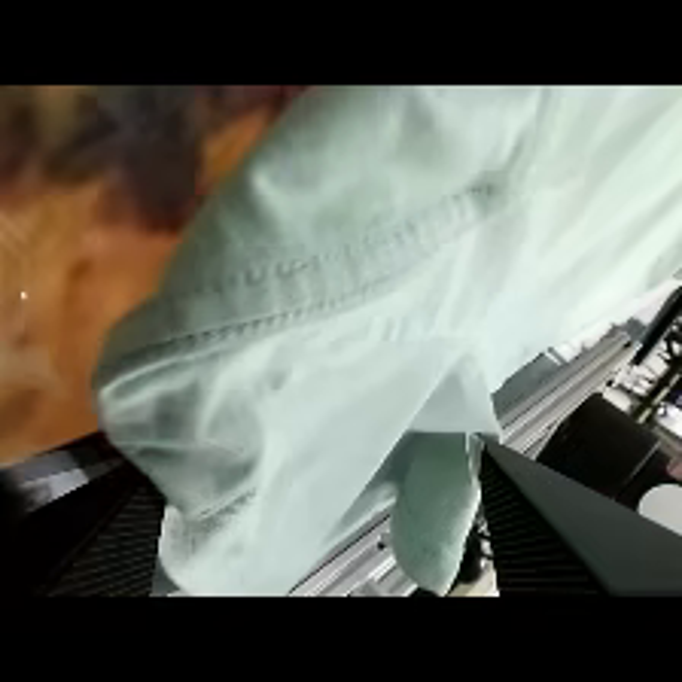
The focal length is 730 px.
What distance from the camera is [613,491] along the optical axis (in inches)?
24.54

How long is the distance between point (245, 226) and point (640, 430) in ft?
1.905

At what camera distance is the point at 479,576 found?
0.696 meters

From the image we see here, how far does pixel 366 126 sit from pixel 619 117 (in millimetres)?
143

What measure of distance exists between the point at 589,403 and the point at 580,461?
0.185 feet

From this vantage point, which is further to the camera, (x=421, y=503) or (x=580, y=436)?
(x=580, y=436)

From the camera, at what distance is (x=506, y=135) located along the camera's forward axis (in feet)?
0.668

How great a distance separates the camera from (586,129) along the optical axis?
0.248m

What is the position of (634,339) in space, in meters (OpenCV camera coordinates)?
(0.351, -0.015, 0.810)

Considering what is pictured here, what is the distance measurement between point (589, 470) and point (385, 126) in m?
0.542

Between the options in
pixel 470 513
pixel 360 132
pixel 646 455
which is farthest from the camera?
pixel 646 455

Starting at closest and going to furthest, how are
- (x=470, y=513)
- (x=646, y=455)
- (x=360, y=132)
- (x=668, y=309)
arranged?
1. (x=360, y=132)
2. (x=470, y=513)
3. (x=646, y=455)
4. (x=668, y=309)

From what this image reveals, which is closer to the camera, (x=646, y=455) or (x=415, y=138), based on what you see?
(x=415, y=138)

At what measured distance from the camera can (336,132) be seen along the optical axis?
6.19 inches

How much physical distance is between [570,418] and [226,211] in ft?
1.833

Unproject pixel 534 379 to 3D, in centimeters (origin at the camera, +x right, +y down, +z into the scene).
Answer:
(17.6, 2.1, 59.4)

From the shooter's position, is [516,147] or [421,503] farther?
[421,503]

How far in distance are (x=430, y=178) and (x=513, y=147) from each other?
3.7 cm

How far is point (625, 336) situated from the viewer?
795 millimetres

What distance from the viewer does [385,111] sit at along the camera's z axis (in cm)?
16.1

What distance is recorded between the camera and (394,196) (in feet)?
0.606

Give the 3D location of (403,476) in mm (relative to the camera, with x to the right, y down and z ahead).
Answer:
(38, 55, 326)

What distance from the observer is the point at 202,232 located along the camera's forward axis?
0.509 feet
